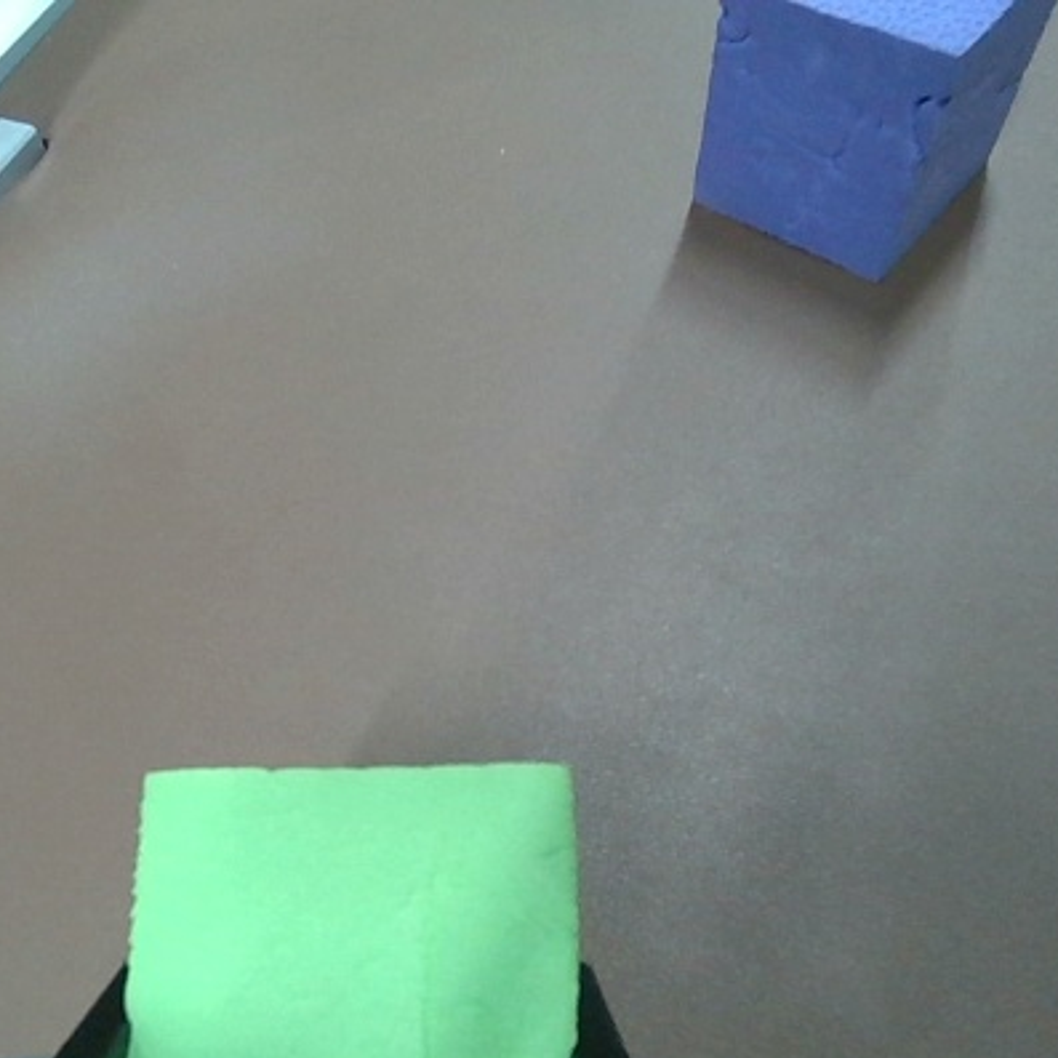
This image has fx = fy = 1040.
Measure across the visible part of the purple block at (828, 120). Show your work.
Physical span ≈ 7.7 cm
Opposite edges: (710, 103), (992, 144)
Span in the image = √((992 - 710)² + (144 - 103)²) = 285 px
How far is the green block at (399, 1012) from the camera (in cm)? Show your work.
Physical span ≈ 5.6 cm
Opposite edges: (129, 1012), (574, 1012)
Span in the image = 574 - 129 = 445 px
Distance from the camera = focal length · physical span / span in the image = 1040 · 5.6 / 445 = 13.1 cm
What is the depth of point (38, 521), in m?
0.27
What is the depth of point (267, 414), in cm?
27.7
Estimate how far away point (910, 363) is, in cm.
26.0
